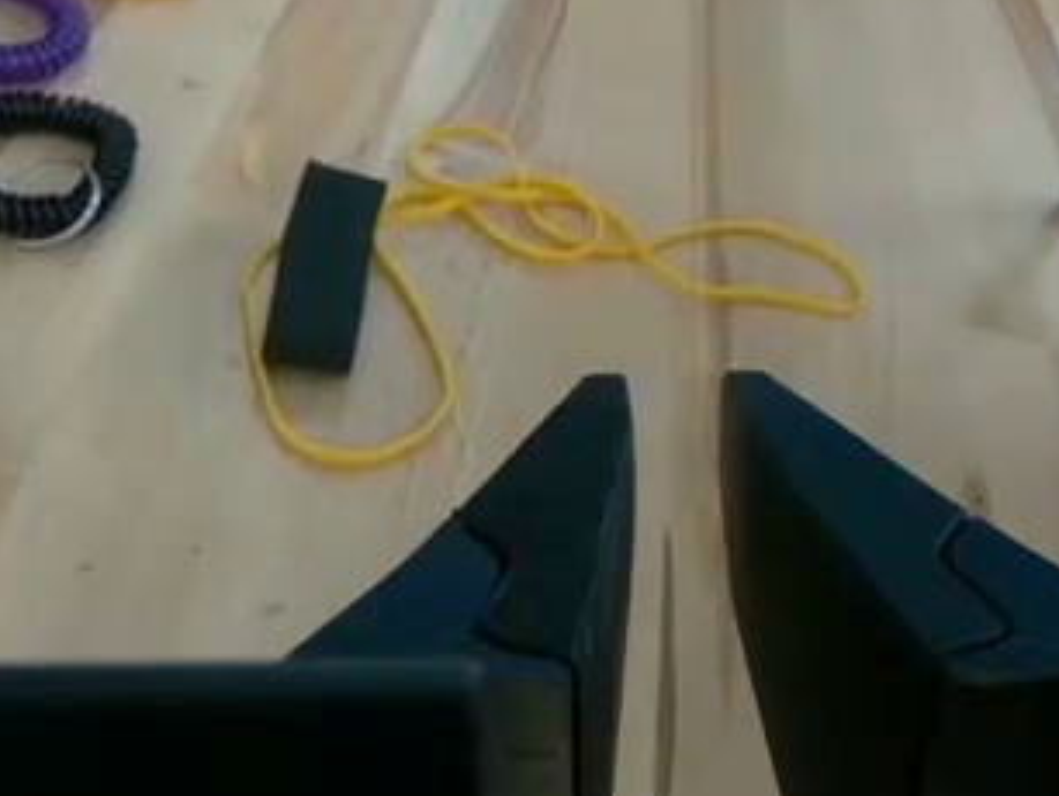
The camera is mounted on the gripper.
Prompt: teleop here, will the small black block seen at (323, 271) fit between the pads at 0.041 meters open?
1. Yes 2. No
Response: 1.

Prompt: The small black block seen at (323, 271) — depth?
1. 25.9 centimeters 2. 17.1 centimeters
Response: 1.

